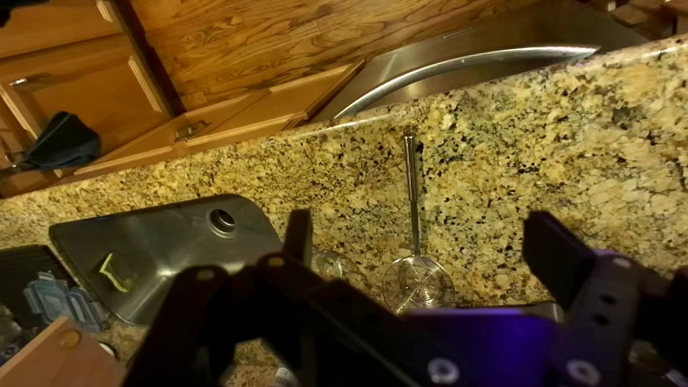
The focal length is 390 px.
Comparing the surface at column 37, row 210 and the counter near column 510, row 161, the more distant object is the surface at column 37, row 210.
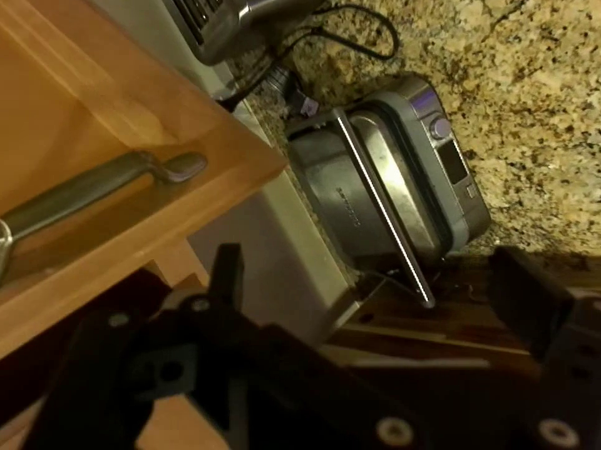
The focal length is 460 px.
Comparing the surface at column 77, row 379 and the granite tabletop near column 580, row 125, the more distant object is the granite tabletop near column 580, row 125.
